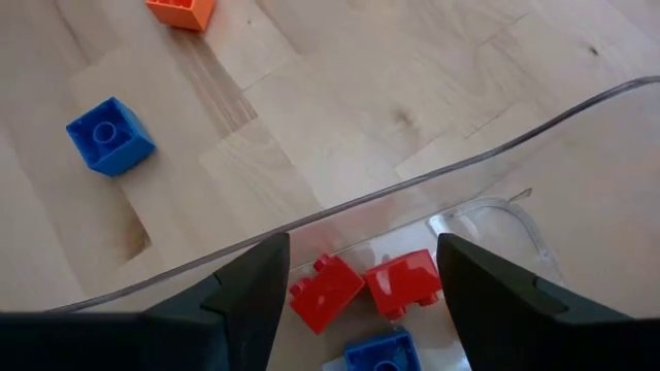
**Question:** Suppose the red block at (324, 293) was accidentally set down in the small blue block at (110, 138)'s spot. To return it, should it go left or right in this view?
**Answer:** Right

**Question:** From the camera's view, which side of the red block at (324, 293) should you push, left or right, to slide it away from the small blue block at (110, 138)?
**Answer:** Left

